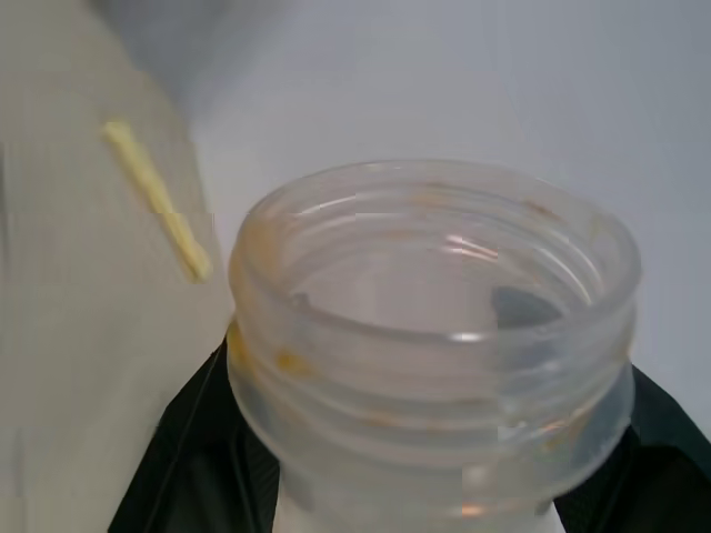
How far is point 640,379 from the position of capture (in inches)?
2.86

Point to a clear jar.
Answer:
[432, 332]

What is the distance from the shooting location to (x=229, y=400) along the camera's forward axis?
0.069 meters

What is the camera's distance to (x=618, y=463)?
6.3 cm

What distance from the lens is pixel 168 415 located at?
71 mm

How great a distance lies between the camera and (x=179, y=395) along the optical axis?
0.247 feet

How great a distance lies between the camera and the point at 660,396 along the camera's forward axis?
7.5 cm

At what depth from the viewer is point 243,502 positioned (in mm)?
70
